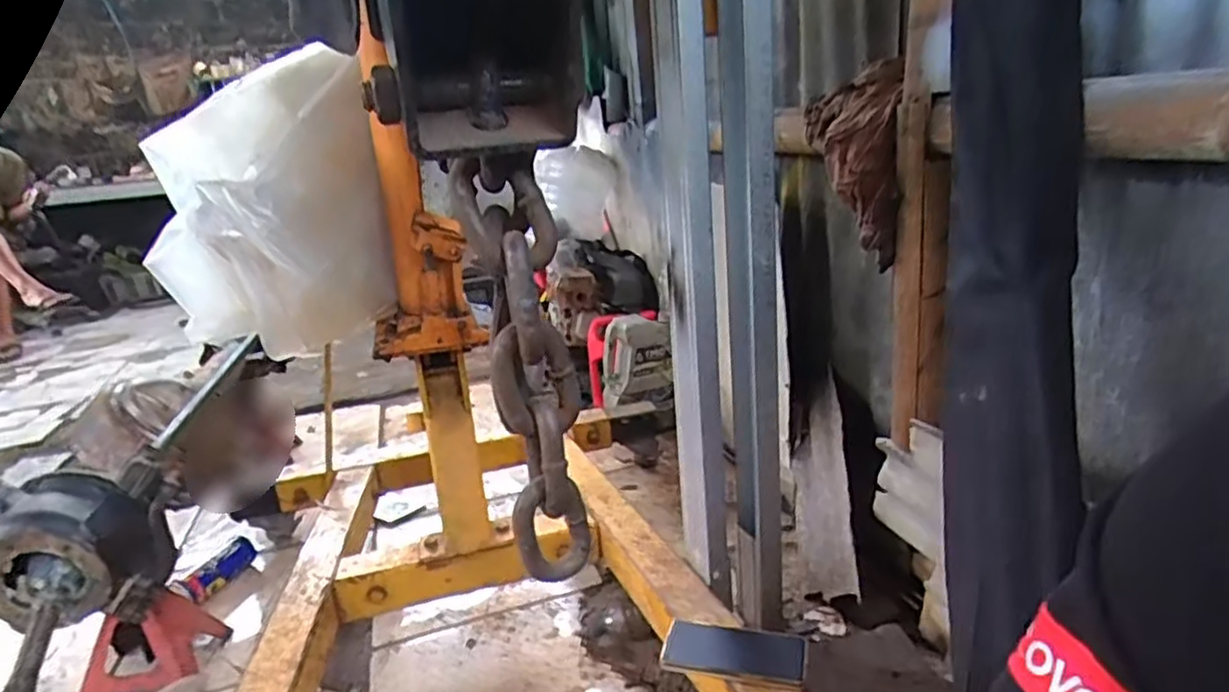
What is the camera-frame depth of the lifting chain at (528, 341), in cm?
29.7
